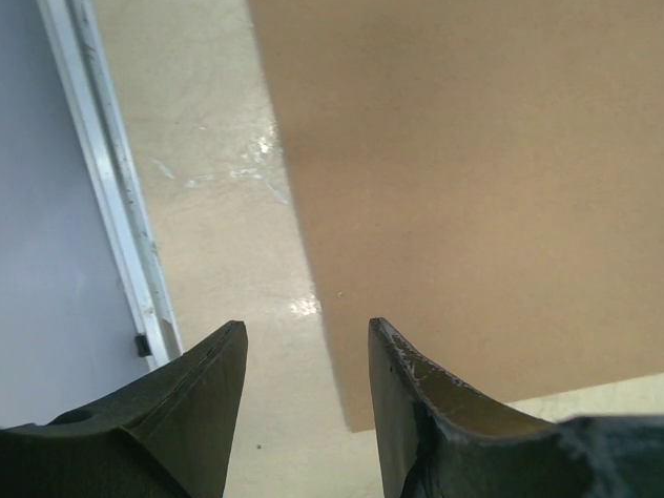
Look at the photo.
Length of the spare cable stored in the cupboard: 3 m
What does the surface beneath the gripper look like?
It is a pale beige, slightly shiny surface with some scuffs and marks.
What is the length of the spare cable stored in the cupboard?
3 m
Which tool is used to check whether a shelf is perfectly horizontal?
A spirit level
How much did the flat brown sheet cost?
Can't tell from the photo.
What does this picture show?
Two dark gripper fingers point toward a pale, scuffed surface with a flat brown sheet on it and a grey panel with a metal edge at the left.
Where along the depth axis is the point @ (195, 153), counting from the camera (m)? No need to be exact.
0.24 metres
